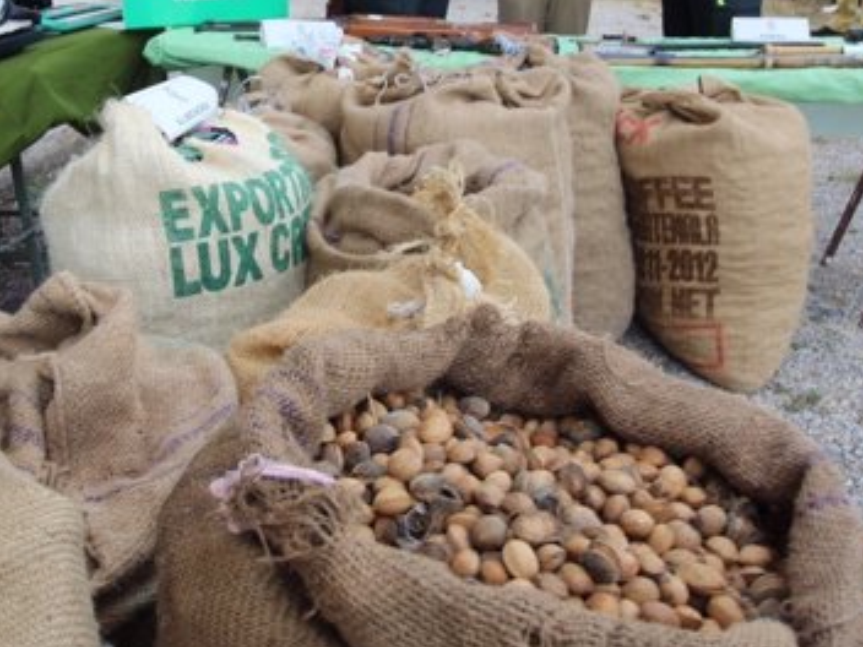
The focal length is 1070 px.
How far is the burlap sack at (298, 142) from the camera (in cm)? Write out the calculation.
Edges: (261, 107), (322, 181)
Actual size ≈ 21.6 cm
Apparent size = √((322 - 261)² + (181 - 107)²) = 96 px
Distance = focal length · actual size / apparent size = 1070 · 21.6 / 96 = 240.8 cm
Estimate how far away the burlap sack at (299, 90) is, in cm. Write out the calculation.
Edges: (251, 76), (342, 119)
Actual size ≈ 25.0 cm
Apparent size = √((342 - 251)² + (119 - 76)²) = 101 px
Distance = focal length · actual size / apparent size = 1070 · 25.0 / 101 = 264.9 cm
